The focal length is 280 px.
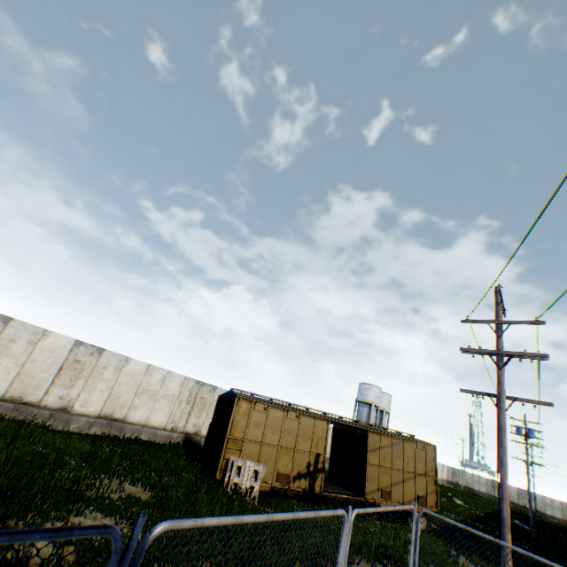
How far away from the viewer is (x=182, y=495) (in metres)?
8.62

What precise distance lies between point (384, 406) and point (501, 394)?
5128cm

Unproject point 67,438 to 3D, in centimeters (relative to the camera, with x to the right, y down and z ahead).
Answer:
(-839, 602, 1103)

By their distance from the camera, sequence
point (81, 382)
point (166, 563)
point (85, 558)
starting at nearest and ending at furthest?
point (85, 558) < point (166, 563) < point (81, 382)

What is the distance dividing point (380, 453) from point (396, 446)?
1272 millimetres

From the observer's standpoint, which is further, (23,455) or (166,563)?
(23,455)

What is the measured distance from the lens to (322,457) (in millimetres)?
13703

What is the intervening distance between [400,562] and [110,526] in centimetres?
1260

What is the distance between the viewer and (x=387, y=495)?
47.5ft

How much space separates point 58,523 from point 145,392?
30.4 feet

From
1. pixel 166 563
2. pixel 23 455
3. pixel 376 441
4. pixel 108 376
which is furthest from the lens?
pixel 376 441

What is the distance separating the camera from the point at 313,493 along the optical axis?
12844mm

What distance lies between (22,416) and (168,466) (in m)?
6.15

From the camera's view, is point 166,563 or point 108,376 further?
point 108,376

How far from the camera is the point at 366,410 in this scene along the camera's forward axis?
5047 cm

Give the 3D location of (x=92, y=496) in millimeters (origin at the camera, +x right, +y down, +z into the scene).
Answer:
(-5224, 5830, 7758)

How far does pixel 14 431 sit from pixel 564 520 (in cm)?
8040

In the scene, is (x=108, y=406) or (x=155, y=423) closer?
(x=108, y=406)

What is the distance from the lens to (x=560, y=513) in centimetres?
5078

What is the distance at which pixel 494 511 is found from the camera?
34.8 meters

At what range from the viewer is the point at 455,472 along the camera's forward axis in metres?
61.7

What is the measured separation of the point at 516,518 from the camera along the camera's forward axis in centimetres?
3497

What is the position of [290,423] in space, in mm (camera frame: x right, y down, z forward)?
(318, 6671, 13555)
